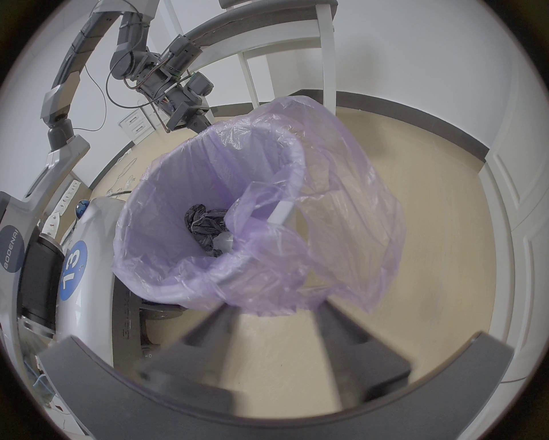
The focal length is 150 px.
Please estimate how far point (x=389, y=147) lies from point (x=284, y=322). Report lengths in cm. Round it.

I get 66 centimeters.

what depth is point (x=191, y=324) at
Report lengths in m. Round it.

Depth: 0.27 meters.

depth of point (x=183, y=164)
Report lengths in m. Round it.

Roughly 0.20 meters from the viewpoint.

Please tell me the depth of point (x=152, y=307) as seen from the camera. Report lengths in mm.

I'd estimate 189 millimeters.

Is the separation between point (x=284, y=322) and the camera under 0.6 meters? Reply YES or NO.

YES

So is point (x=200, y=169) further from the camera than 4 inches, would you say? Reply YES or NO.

YES

